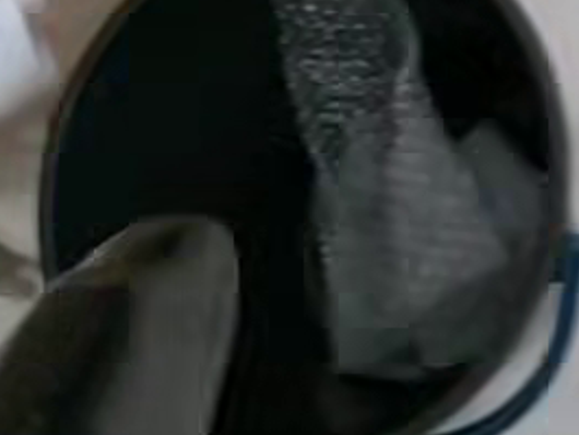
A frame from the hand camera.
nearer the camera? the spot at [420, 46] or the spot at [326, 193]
I'd say the spot at [420, 46].
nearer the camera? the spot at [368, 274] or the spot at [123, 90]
I'd say the spot at [123, 90].
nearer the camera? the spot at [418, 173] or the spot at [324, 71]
I'd say the spot at [418, 173].
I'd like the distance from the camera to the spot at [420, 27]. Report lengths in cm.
About 49.6 cm.
